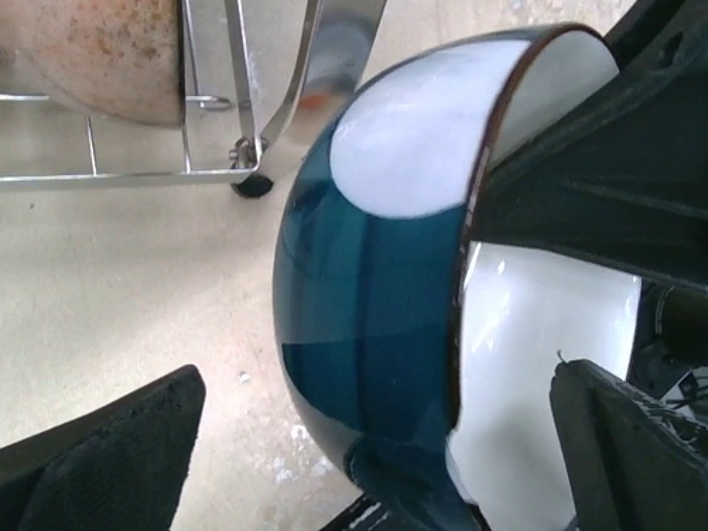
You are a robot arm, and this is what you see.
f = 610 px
| the spot at (64, 6) vs the spot at (212, 336) closest | the spot at (64, 6) |
| Euclidean distance the spot at (582, 400) to the spot at (33, 28) | 180 millimetres |
| proximity winner the spot at (546, 47) vs the spot at (582, 400) | the spot at (546, 47) |
| depth to the spot at (0, 122) | 296 millimetres |
| viewer distance to the spot at (33, 28) | 184 millimetres |
| distance between the spot at (0, 122) and the spot at (214, 302) | 127 millimetres |
| measured depth of the spot at (214, 302) | 326 millimetres |
| distance the spot at (546, 47) to the spot at (64, 6) | 139 millimetres |
